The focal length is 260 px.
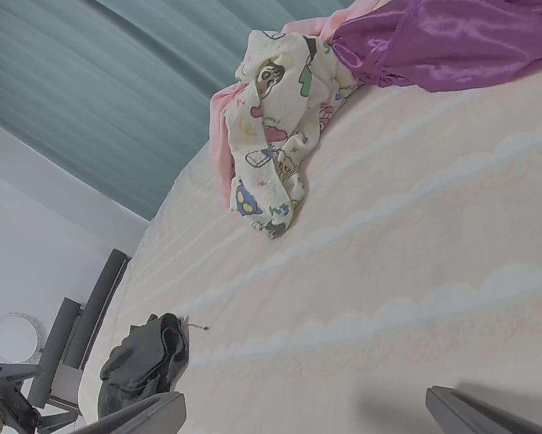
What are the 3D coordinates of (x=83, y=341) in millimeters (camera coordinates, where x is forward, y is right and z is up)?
(1919, -1692, -1009)

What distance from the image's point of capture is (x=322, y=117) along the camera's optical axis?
0.324 meters

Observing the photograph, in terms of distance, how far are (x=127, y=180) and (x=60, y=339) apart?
1.548m

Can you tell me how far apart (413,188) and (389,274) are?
62mm

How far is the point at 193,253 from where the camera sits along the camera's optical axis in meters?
0.462

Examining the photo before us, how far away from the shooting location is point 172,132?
193.5cm

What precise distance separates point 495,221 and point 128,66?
6.745 ft

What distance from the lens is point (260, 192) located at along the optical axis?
260mm

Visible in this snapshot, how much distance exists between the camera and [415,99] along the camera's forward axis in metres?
0.215

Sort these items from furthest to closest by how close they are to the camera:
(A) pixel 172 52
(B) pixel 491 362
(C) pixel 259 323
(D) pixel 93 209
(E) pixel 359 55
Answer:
(D) pixel 93 209 > (A) pixel 172 52 > (E) pixel 359 55 > (C) pixel 259 323 > (B) pixel 491 362

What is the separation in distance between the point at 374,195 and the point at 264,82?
0.184m

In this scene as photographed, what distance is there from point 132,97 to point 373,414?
2159mm

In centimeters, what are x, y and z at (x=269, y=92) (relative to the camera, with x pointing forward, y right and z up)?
(27.8, -0.3, 13.4)

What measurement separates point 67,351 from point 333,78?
8.847 ft

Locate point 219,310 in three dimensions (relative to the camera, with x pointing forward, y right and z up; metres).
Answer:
(0.270, -0.057, -0.097)

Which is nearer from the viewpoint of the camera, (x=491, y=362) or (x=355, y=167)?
(x=491, y=362)

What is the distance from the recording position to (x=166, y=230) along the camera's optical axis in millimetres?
877

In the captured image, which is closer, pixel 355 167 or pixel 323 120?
pixel 355 167

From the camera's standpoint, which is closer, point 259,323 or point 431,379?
point 431,379

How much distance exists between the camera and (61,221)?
2.267 m

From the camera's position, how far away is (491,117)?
0.138 m

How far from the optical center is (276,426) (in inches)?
5.13

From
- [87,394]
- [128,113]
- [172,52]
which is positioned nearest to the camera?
[87,394]
